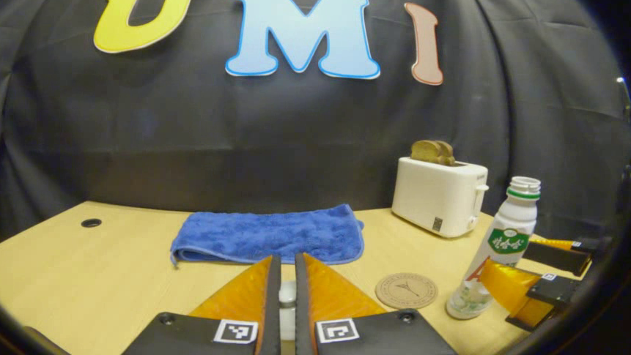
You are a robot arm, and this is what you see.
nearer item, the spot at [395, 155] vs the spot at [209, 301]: the spot at [209, 301]
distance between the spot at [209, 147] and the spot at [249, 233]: 255 millimetres
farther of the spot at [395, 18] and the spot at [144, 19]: the spot at [395, 18]
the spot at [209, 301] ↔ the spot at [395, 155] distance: 623 millimetres
